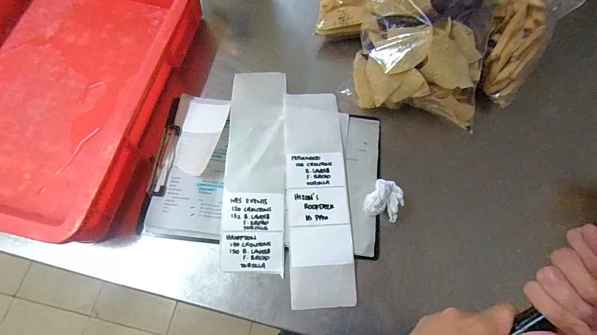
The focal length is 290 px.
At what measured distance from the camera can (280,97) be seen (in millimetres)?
483

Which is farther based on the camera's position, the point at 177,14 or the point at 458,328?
the point at 177,14

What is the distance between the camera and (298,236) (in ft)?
1.34

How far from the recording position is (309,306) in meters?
0.39

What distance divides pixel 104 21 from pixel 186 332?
41.95 inches

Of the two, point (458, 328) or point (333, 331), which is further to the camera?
point (333, 331)

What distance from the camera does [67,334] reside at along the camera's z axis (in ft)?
3.54

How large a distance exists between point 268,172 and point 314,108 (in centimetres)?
13.3

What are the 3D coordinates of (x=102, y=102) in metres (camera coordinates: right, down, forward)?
(-0.325, -0.109, 0.479)

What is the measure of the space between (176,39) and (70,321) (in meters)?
1.21

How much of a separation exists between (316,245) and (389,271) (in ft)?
0.36

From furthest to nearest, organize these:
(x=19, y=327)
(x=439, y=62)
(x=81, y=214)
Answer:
(x=19, y=327)
(x=439, y=62)
(x=81, y=214)

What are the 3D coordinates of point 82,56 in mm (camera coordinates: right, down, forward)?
(-377, -193, 503)

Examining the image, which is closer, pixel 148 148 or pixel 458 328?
pixel 458 328

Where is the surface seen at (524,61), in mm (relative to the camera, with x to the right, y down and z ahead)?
(364, -171, 464)

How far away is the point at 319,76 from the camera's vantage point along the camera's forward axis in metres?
0.50

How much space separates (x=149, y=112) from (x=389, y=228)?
0.42m

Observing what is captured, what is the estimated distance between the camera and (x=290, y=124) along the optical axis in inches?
18.24

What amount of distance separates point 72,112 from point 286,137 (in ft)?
1.16

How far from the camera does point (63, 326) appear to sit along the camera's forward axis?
1.09m

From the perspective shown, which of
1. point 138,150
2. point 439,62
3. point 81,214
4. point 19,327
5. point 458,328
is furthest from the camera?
point 19,327

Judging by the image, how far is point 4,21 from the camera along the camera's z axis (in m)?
0.52

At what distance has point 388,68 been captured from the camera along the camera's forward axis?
425mm
